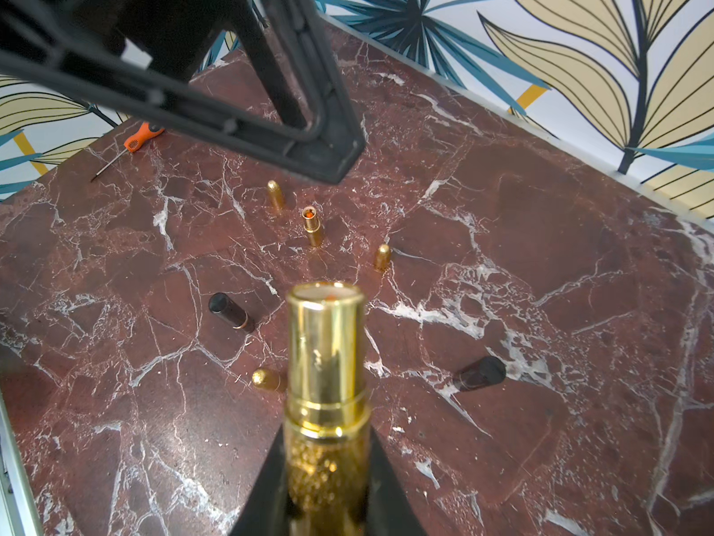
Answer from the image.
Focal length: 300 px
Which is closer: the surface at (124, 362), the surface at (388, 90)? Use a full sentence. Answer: When the surface at (124, 362) and the surface at (388, 90) are compared by distance to the camera, the closer is the surface at (124, 362).
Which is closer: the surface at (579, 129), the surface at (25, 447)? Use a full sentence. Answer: When the surface at (579, 129) and the surface at (25, 447) are compared by distance to the camera, the closer is the surface at (25, 447).
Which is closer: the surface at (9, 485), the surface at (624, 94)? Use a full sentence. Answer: When the surface at (9, 485) and the surface at (624, 94) are compared by distance to the camera, the closer is the surface at (9, 485).
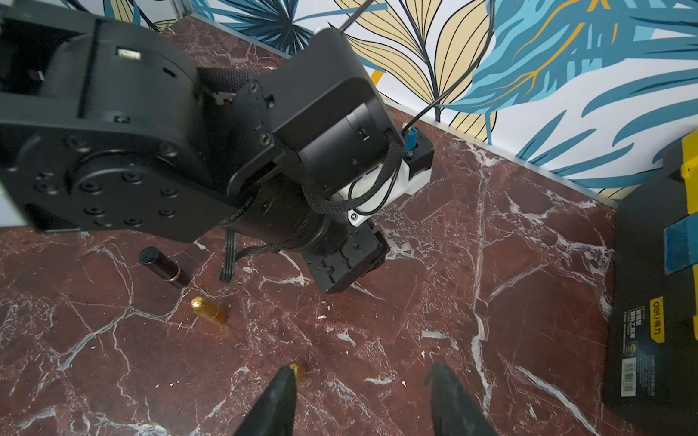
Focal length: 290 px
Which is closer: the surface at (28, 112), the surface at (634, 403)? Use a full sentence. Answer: When the surface at (28, 112) and the surface at (634, 403) are compared by distance to the camera, the closer is the surface at (28, 112).
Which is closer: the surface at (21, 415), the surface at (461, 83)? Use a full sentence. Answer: When the surface at (21, 415) and the surface at (461, 83) are compared by distance to the camera, the closer is the surface at (21, 415).
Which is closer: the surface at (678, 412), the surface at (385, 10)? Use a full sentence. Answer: When the surface at (678, 412) and the surface at (385, 10) are compared by distance to the camera, the closer is the surface at (678, 412).
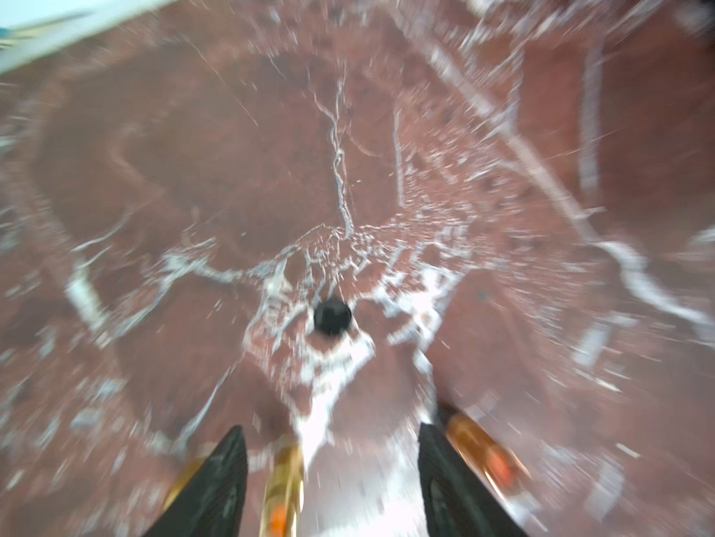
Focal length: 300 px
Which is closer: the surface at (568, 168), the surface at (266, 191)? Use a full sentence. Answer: When the surface at (568, 168) and the surface at (266, 191) are compared by distance to the camera, the closer is the surface at (266, 191).
